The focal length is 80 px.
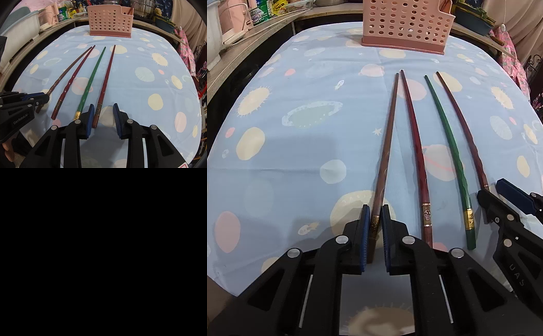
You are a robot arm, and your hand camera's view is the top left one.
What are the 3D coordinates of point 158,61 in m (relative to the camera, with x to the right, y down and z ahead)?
(0.166, -0.079, 0.194)

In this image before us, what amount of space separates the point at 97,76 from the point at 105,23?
0.248 m

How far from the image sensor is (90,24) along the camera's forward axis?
0.265m

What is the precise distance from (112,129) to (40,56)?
1.226 feet

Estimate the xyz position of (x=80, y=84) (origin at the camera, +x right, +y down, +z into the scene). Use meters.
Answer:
(-0.048, -0.006, 0.156)

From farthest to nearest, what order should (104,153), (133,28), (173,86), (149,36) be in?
1. (133,28)
2. (149,36)
3. (173,86)
4. (104,153)

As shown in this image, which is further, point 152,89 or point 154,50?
point 154,50

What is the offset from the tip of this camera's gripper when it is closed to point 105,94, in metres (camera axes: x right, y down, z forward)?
(0.002, -0.022, 0.012)

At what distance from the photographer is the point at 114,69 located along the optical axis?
17.5cm

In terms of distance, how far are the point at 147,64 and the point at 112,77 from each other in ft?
0.349

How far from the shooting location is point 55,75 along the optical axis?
0.175 meters

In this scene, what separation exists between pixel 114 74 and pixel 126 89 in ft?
0.138

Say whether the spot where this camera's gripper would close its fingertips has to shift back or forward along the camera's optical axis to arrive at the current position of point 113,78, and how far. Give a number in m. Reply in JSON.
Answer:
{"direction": "forward", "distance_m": 0.032}

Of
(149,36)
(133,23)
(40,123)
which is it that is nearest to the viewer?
(40,123)

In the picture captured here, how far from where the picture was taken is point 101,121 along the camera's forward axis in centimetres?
11.6

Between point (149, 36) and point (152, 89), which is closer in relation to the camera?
point (152, 89)

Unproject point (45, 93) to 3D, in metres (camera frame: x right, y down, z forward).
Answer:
(-0.134, 0.014, 0.147)

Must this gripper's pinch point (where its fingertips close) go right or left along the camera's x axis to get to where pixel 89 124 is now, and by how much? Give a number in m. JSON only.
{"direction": "left", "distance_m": 0.017}

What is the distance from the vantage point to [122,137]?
2.48 inches

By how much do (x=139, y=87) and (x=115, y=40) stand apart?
0.672ft

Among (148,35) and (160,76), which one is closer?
(160,76)

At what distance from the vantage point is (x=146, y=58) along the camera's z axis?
0.647ft

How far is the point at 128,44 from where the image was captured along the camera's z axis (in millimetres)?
245

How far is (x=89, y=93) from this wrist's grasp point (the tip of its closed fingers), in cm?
3.9

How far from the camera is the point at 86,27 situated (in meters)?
0.404

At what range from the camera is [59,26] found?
1.098 ft

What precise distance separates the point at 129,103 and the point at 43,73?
234 millimetres
